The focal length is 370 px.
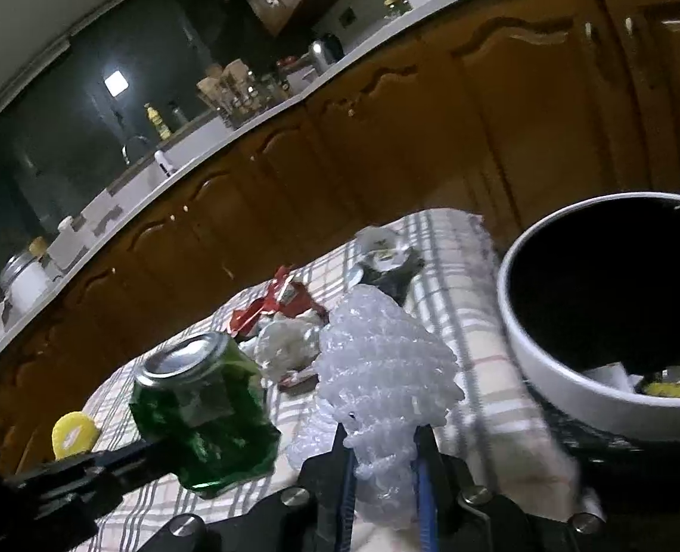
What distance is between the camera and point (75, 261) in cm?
171.3

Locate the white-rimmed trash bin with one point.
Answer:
[653, 393]

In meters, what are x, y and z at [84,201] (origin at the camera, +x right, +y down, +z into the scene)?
(-1.517, -0.500, 1.770)

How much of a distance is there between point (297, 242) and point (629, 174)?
133.6 cm

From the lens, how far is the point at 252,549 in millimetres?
58

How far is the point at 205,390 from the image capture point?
15.6 centimetres

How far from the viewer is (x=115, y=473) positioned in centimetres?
13.4

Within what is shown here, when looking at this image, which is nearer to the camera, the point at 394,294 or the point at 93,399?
the point at 394,294

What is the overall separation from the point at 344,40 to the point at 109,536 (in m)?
2.18

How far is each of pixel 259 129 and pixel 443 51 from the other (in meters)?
0.97

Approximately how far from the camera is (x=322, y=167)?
1.58 m

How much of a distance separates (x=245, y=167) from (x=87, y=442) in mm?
1248

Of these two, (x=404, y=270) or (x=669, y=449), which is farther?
(x=404, y=270)

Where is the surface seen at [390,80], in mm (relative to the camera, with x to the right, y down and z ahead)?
(121, -548, 910)

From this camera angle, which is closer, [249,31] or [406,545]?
[406,545]

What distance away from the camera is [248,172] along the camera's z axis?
58.97 inches

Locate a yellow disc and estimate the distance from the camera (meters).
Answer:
[73, 433], 0.467 meters

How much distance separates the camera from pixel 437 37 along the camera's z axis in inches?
25.90

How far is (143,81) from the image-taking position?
174.0 cm

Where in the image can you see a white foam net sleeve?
(384, 362)
